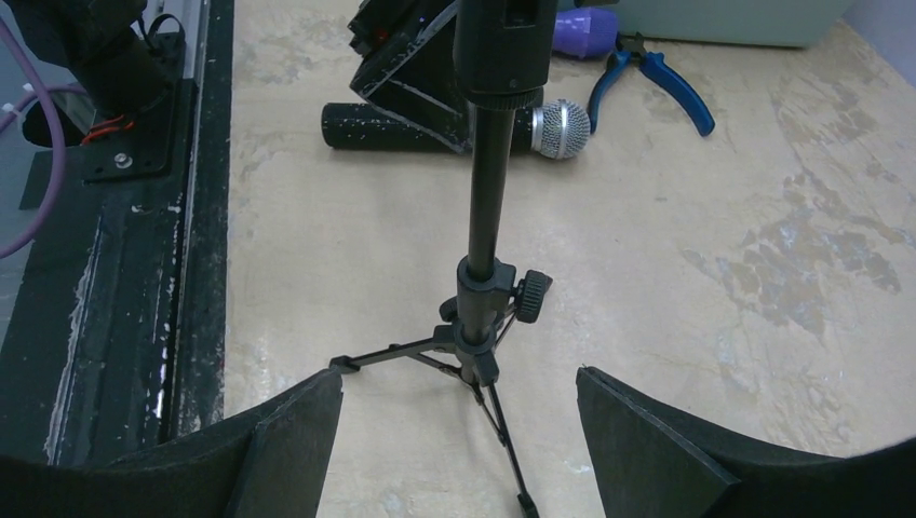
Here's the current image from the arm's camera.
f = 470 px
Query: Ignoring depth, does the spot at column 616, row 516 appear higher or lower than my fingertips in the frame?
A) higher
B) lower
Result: B
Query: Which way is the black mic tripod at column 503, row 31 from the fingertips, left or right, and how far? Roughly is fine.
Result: 1 centimeter to the right
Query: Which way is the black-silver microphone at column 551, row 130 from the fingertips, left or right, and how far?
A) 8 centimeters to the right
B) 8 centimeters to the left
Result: A
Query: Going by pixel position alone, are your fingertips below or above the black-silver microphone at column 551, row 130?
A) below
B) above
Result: A
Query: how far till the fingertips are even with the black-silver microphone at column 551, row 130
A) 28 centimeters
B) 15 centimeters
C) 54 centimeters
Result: A
